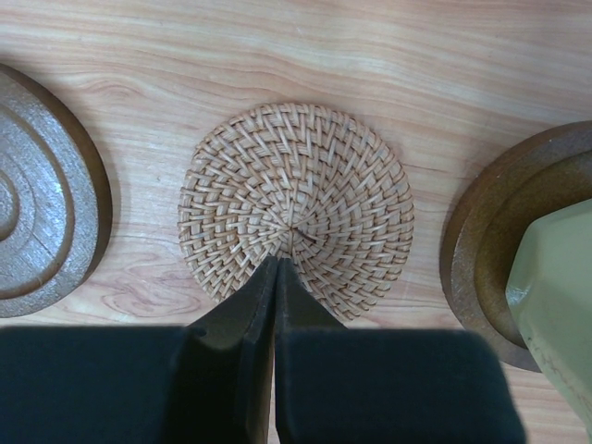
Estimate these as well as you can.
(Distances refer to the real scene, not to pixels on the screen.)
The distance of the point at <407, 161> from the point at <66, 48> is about 13.8 cm.
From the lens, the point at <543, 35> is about 12.9 cm away.
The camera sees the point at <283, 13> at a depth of 12.9 cm.
